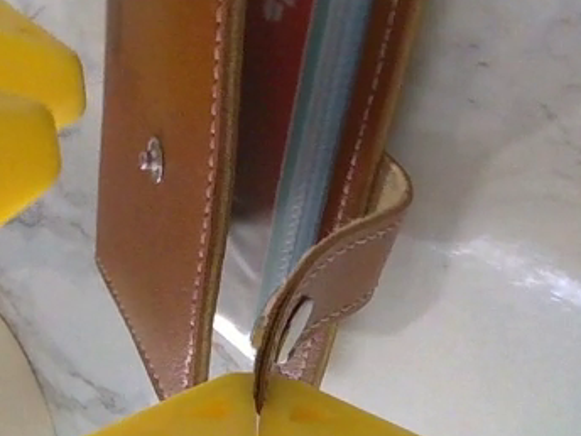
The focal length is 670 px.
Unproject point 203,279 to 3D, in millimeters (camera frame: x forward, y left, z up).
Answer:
(116, 15, -11)

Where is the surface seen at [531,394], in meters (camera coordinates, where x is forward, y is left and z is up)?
(0.123, -0.043, -0.031)

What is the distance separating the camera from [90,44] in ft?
0.614

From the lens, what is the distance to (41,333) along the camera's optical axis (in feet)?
0.856

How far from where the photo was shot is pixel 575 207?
108 millimetres

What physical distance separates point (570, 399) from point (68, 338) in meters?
0.182

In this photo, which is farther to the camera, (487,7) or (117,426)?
(487,7)

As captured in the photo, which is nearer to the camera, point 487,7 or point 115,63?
point 487,7

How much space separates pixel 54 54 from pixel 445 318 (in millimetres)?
96

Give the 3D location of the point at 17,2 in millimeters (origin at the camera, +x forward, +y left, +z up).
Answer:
(210, 91, 71)

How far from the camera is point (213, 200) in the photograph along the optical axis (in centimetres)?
10.8

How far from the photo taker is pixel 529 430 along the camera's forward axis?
0.126 meters

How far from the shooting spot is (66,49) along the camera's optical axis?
0.139m

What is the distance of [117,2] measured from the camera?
13.7 centimetres

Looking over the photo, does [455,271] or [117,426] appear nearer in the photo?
[117,426]

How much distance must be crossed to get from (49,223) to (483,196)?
0.543 ft

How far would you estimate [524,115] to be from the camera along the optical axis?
109 millimetres

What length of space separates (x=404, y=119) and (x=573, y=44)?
0.033 m

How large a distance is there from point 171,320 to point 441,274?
0.172ft

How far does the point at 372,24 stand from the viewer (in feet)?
0.344

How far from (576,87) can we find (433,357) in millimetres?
60

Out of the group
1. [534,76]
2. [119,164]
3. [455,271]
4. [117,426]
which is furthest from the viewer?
[119,164]

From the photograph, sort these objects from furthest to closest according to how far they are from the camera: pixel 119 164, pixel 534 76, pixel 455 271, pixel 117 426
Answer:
pixel 119 164 > pixel 455 271 > pixel 534 76 > pixel 117 426
